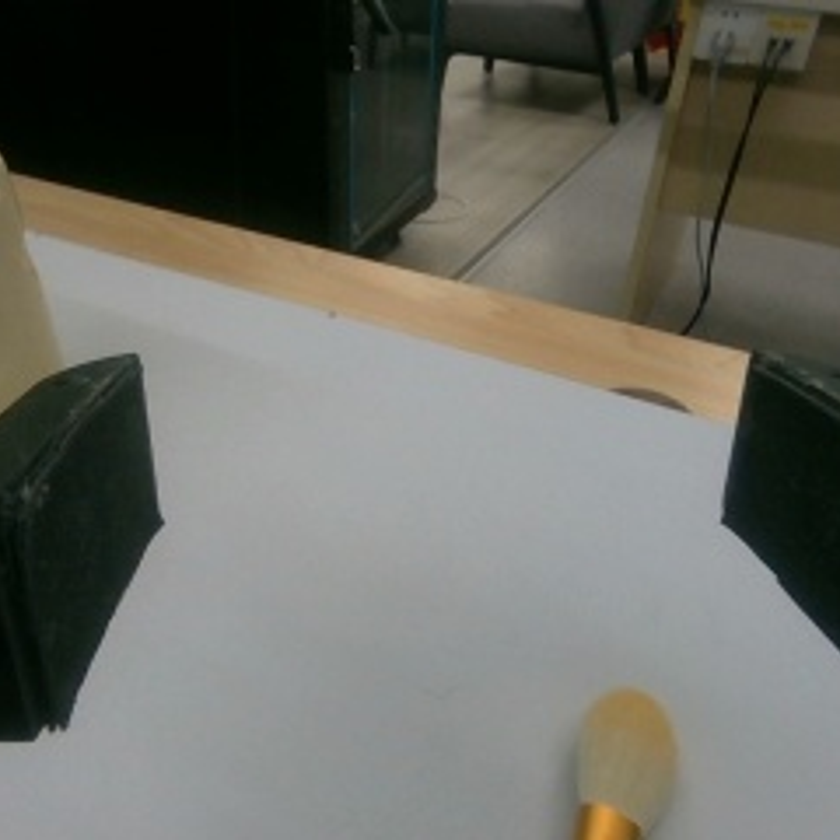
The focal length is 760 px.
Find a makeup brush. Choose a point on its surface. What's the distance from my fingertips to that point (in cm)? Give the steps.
Where the fingertips would meet: pixel (447, 464), depth: about 11.2 cm
Makeup brush: pixel (628, 743), depth: about 18.2 cm
Ahead = object depth - fingertip depth = 18.2 - 11.2 = 7.0 cm
Right of the fingertips: about 4.9 cm
Down from the fingertips: about 7.1 cm
Total distance = sqrt(ahead^2 + right^2 + down^2) = sqrt(7.0^2 + 4.9^2 + 7.1^2) = 11.1 cm
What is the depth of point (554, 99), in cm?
336.2
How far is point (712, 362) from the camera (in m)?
0.382
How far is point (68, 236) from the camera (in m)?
0.493
